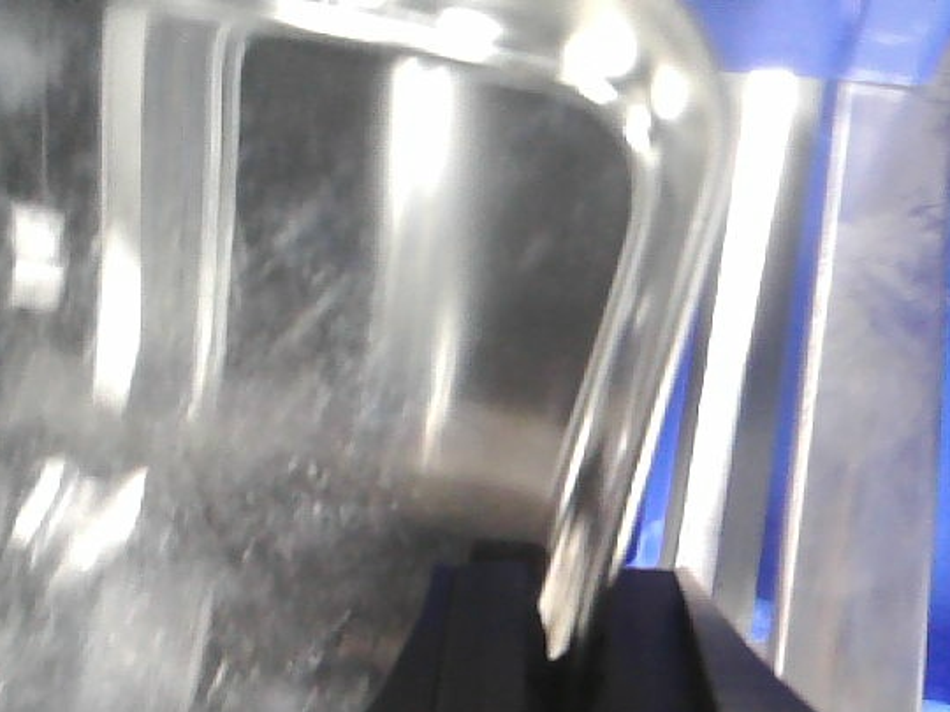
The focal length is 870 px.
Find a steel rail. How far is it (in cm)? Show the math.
Pixel: (855, 389)
Edges: (799, 424), (937, 434)
Size in pixels = √((937 − 799)² + (434 − 424)²) = 138 px
True size ≈ 3.9 cm
Distance from the camera = focal length × true size ÷ size in pixels = 870 × 3.9 ÷ 138 = 24.6 cm
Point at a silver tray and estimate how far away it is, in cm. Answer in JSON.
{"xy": [329, 352], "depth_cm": 20.2}
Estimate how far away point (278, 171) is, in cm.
20.4
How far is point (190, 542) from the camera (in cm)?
20.2
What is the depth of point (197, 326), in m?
0.210
